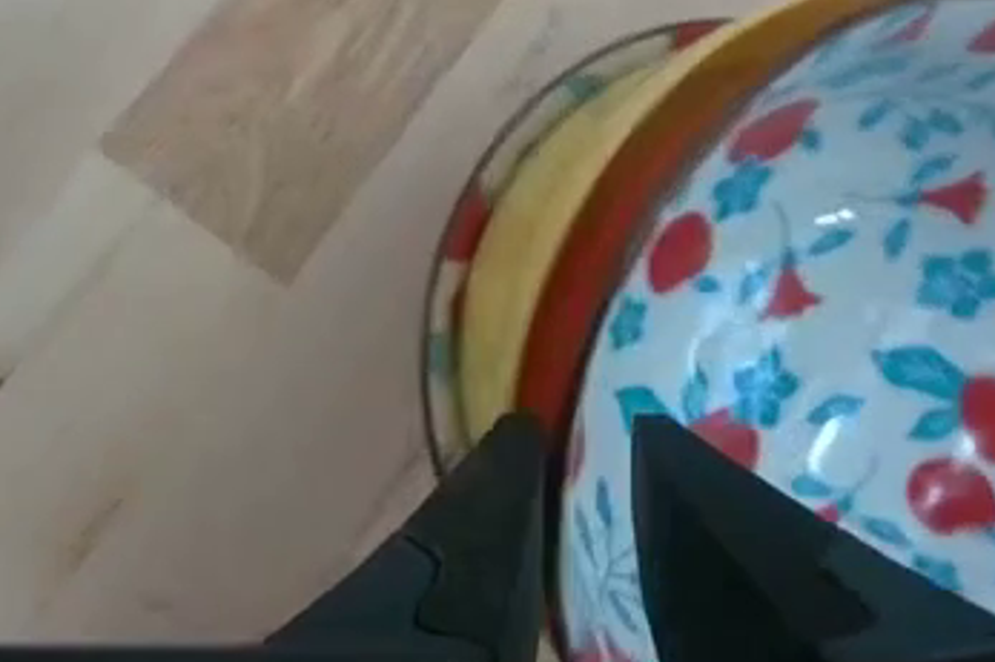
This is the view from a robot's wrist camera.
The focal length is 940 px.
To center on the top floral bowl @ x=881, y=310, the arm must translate right.
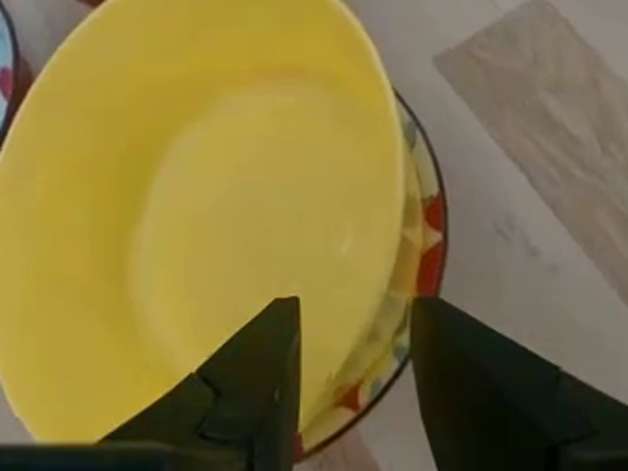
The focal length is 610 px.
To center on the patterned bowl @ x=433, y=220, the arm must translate right.
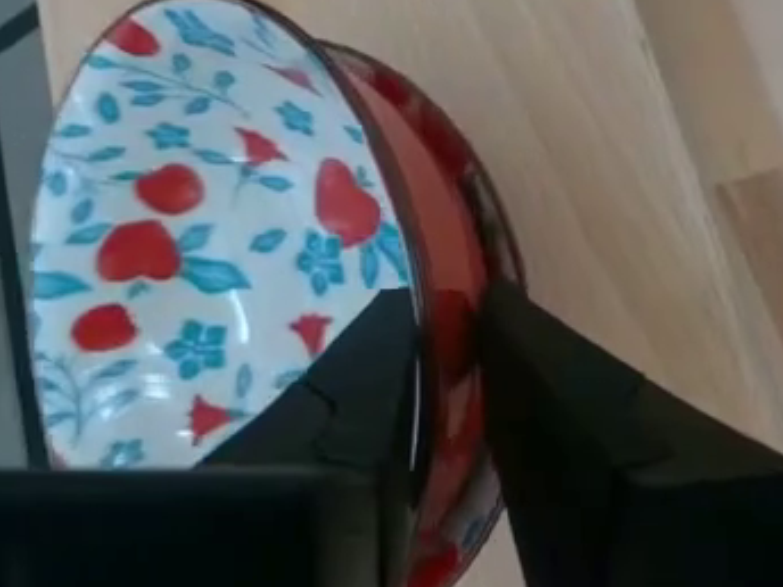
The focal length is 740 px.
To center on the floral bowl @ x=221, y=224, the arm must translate left.
